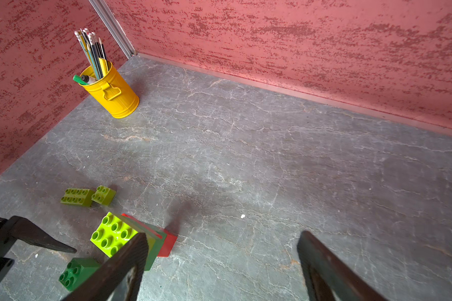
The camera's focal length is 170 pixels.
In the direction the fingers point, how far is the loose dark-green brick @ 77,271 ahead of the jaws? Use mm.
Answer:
around 93 mm
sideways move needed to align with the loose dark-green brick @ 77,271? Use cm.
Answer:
left 22.7 cm
